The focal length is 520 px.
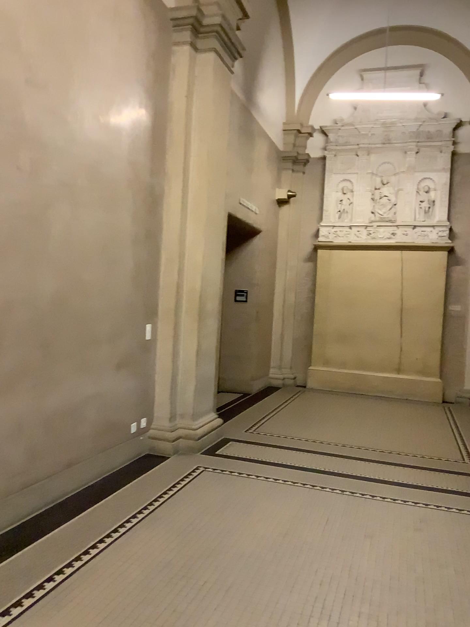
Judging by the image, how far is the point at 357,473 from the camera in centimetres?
461

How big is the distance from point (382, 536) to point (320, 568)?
65cm

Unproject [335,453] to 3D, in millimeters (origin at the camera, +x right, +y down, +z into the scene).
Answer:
(952, 1355, 4992)

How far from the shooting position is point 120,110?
4.26 meters

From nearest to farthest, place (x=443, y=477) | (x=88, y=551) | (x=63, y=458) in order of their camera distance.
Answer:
(x=88, y=551) → (x=63, y=458) → (x=443, y=477)

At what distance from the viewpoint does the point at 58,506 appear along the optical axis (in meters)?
3.59

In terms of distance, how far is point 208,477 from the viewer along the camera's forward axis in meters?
4.33

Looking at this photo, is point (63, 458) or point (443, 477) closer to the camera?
point (63, 458)

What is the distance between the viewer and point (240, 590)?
2.69m

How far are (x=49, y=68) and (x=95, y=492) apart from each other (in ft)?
9.74

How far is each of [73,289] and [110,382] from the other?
3.19ft

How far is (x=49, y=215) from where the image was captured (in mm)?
3453

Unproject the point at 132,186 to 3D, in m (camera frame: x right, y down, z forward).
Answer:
(-0.91, -1.10, 4.55)

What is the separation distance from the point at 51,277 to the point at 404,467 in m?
3.44

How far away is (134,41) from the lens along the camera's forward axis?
4.45m

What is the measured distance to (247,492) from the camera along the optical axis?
13.3 ft

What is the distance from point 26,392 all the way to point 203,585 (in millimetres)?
1616

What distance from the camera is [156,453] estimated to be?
487 centimetres

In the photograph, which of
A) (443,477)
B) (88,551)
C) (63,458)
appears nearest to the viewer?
(88,551)

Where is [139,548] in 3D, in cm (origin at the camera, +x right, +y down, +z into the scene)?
(-57, 139, 306)

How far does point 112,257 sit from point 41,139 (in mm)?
1177
